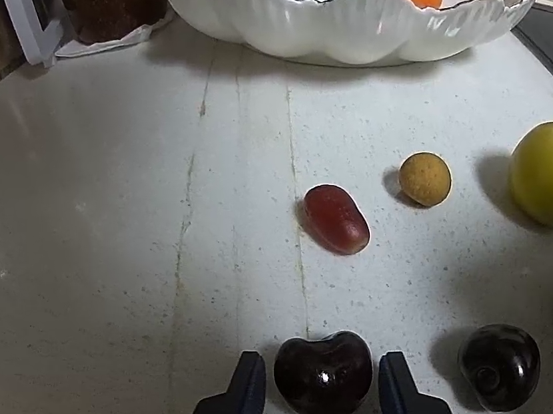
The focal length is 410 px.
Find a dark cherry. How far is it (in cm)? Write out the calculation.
Pixel: (324, 378)
Opposite edges: (276, 384), (372, 370)
Apparent size = sqrt((372 - 276)**2 + (384 - 370)**2) = 97 px
Physical size ~ 2.8 cm
Depth = focal length * physical size / apparent size = 410 * 2.8 / 97 = 11.8 cm
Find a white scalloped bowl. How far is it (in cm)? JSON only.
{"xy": [294, 6], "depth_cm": 16.7}
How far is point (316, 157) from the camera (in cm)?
19.2
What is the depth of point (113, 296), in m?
0.147
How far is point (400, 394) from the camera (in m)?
0.097
